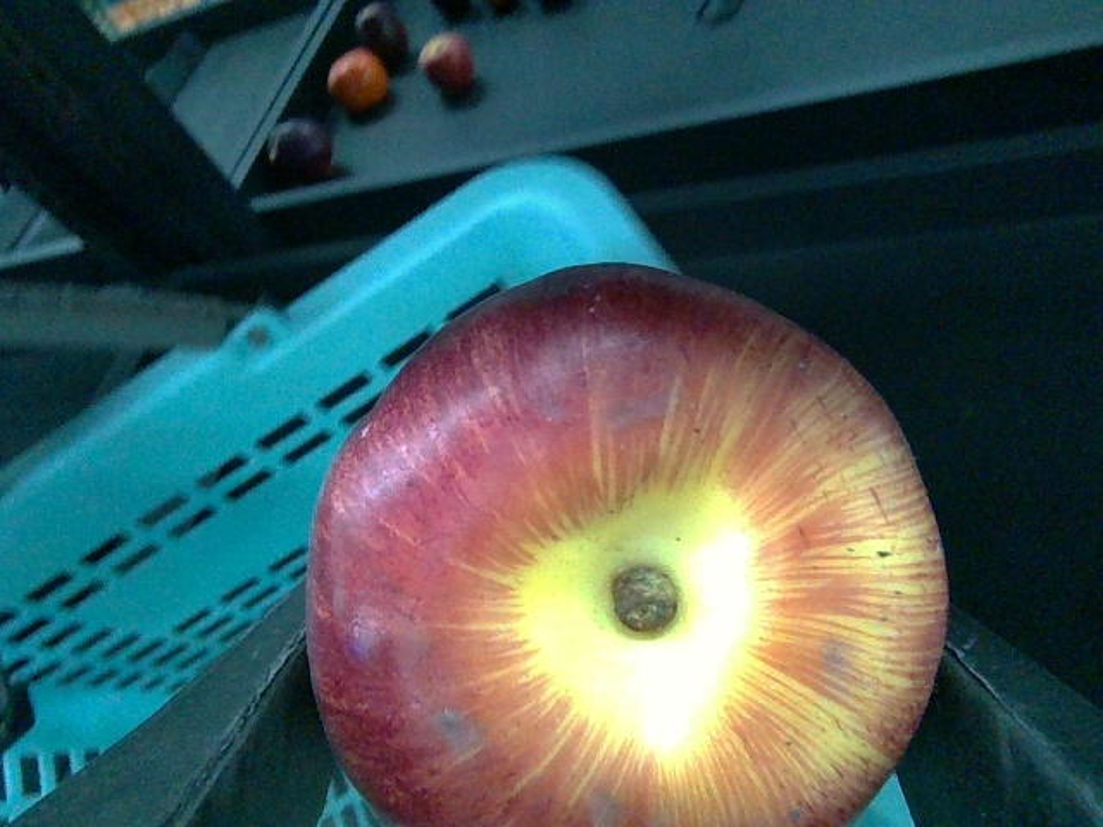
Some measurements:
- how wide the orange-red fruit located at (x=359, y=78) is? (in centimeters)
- 8.3 cm.
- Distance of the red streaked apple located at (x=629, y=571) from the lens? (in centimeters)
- 6.6 cm.
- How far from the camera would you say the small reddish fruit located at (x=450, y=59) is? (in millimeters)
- 902 mm.
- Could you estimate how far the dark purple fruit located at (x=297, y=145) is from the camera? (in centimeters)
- 88.2 cm.
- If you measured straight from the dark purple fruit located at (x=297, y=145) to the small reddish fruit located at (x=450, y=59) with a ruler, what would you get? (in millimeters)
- 231 mm.
